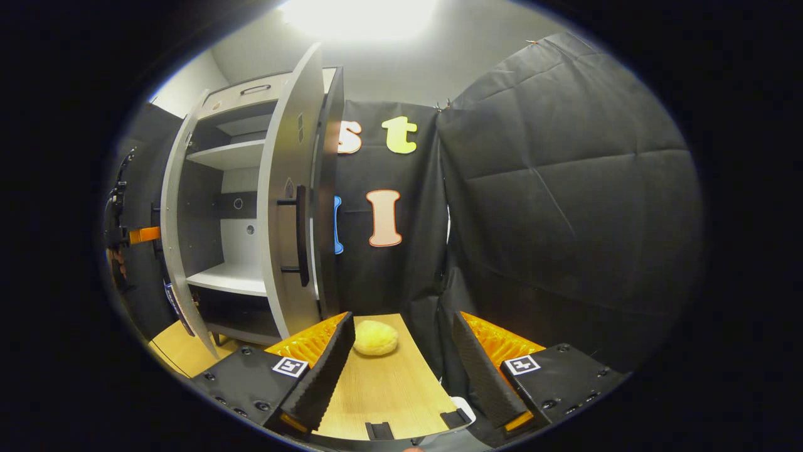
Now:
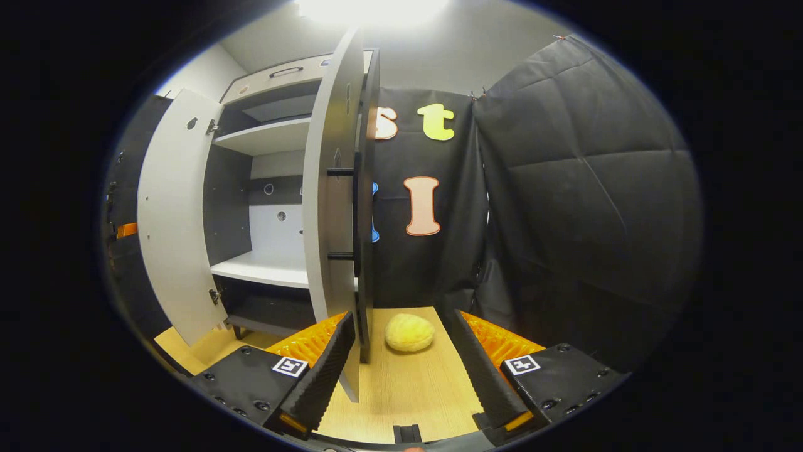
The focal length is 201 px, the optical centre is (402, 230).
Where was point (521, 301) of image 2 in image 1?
[483, 306]
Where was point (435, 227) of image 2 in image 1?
[397, 238]
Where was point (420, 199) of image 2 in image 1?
[382, 212]
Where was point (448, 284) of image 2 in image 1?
[413, 291]
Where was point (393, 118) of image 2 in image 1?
[357, 132]
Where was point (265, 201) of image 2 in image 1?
[235, 215]
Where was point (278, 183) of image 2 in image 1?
[247, 198]
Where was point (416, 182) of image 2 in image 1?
[378, 195]
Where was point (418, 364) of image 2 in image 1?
[385, 367]
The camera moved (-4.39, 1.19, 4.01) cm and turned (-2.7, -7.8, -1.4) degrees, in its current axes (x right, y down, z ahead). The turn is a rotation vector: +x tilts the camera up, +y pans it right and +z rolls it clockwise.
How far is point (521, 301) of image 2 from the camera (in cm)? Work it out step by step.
In image 1: (483, 306)
Lens distortion: too large to triangulate
Estimated depth ≈ 59.7 cm
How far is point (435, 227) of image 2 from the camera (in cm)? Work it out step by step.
In image 1: (397, 238)
Lens distortion: small
Corrected for the turn = (397, 238) rotated by (2.7, 7.8, 1.4) degrees = (424, 229)
Parallax in x = 424 - 435 = -11 px
Pixels from centre = 424 - 402 = 22 px
Depth = (focal length × move right - pixels from centre × move ahead) / parallax = (201 × (-4.39) - 22 × 4.01) / (-11) = (-882.39 - 88.22) / (-11) = -970.61 / (-11) = 88.2 cm
